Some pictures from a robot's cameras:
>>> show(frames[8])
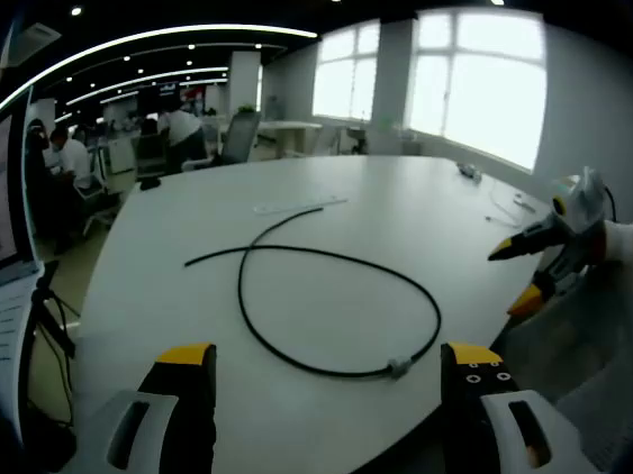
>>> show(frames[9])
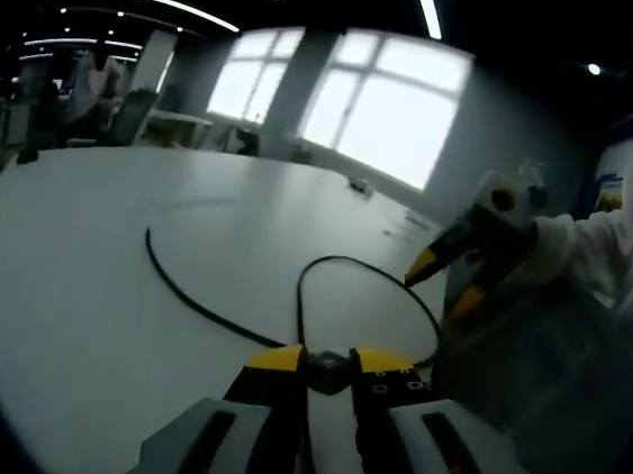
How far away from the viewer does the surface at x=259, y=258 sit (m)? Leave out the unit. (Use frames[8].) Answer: 0.454
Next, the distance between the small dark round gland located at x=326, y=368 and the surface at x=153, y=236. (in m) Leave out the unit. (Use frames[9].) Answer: 0.365
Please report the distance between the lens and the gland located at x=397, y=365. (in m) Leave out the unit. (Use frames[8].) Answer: 0.251
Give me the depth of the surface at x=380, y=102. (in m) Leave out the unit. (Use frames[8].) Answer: 2.816
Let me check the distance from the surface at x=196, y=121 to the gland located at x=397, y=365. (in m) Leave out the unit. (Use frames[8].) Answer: 2.317
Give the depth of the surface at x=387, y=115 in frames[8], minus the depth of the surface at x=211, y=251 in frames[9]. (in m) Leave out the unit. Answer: 2.422
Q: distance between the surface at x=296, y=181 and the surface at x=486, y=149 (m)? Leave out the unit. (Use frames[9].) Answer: 1.938
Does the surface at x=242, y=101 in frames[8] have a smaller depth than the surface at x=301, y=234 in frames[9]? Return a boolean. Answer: False
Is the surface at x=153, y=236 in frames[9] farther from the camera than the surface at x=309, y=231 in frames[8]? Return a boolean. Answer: False
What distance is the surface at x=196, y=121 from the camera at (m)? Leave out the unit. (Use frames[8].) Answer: 1.803
